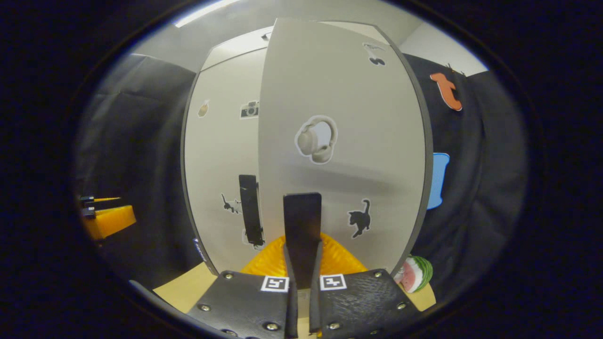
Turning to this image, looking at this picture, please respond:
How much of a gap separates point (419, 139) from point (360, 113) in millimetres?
82

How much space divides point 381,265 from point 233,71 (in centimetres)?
44.9

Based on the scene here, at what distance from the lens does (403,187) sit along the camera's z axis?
0.488 feet

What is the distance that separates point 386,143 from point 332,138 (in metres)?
0.061

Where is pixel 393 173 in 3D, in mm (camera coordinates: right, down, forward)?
(101, 0, 147)

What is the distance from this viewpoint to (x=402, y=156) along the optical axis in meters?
0.143

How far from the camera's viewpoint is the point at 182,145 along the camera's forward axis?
23.6 cm

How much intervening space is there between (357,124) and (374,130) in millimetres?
19

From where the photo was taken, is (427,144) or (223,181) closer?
(427,144)

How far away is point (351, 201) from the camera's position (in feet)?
0.506

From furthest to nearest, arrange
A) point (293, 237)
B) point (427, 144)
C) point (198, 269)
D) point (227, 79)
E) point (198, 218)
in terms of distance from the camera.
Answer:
point (198, 269), point (198, 218), point (227, 79), point (427, 144), point (293, 237)

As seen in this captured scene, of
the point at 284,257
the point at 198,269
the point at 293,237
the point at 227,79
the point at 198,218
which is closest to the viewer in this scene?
the point at 284,257

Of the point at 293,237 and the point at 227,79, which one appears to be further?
the point at 227,79

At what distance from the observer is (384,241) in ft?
0.532

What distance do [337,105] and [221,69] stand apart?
0.261 meters

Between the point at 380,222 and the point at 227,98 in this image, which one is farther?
the point at 227,98

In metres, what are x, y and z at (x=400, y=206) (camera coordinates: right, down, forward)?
(0.118, 0.046, 0.153)

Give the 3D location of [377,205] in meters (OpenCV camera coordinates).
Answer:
(0.084, 0.042, 0.154)

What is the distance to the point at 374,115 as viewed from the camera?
0.138 m

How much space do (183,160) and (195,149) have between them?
0.164 ft

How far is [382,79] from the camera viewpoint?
0.129 m

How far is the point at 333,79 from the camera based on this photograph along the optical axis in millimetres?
132

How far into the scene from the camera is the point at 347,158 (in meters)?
0.147
